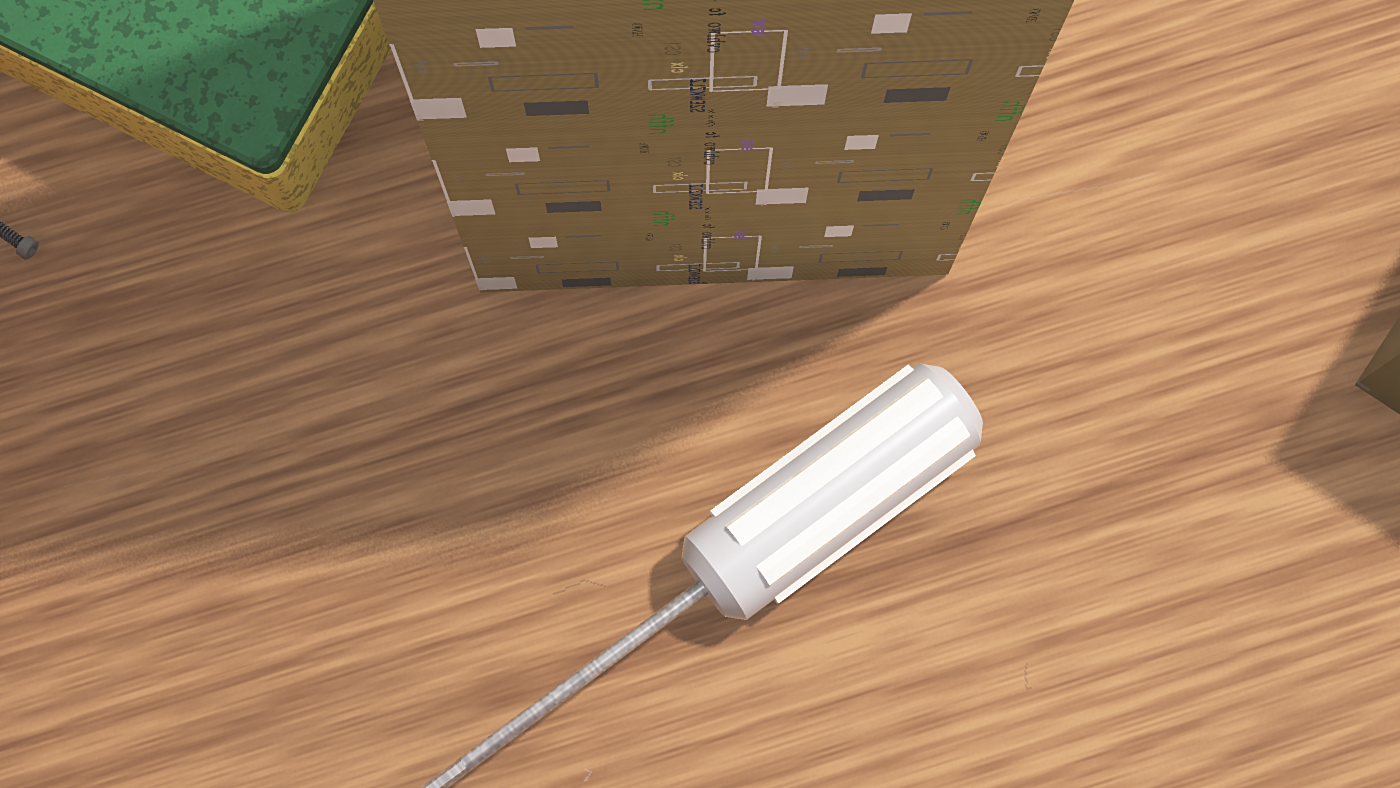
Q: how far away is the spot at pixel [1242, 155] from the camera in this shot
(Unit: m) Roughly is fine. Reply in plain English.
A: 0.49 m from the camera.
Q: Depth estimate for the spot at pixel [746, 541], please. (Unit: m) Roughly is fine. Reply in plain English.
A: 0.45 m or so.
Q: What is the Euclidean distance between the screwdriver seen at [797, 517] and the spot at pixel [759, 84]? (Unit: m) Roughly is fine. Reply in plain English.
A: They're about 0.12 m apart.
